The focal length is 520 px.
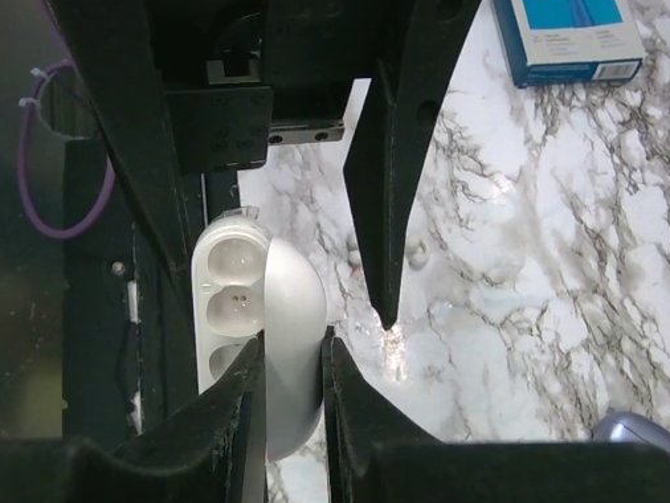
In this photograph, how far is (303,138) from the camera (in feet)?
0.740

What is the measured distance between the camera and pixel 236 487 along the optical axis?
0.244ft

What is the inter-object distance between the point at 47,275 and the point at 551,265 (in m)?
0.433

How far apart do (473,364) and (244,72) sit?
0.315 meters

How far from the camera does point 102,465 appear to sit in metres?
0.037

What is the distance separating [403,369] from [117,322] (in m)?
0.239

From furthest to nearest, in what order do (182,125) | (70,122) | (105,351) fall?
(70,122) > (105,351) > (182,125)

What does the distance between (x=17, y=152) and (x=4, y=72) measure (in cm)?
9.8

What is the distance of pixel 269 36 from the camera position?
16.2cm

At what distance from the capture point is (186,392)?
1.334ft

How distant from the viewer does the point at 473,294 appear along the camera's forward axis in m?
0.440

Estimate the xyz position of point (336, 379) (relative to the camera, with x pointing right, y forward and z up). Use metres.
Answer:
(0.000, 0.105, -0.026)

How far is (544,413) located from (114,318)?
1.170 feet

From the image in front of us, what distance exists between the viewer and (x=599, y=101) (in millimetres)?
511

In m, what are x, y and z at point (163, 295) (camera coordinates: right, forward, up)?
(-0.145, 0.434, -0.038)

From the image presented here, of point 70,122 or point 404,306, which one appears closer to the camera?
point 404,306

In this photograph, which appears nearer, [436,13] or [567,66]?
[436,13]

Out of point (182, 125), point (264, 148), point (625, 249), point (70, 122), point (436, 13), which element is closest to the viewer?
point (436, 13)

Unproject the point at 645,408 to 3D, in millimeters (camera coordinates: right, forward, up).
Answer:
(245, 408, -124)

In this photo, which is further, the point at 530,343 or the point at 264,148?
the point at 530,343

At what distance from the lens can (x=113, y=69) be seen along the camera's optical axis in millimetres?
138

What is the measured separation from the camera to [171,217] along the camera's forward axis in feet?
0.534

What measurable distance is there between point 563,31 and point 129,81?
1.565ft
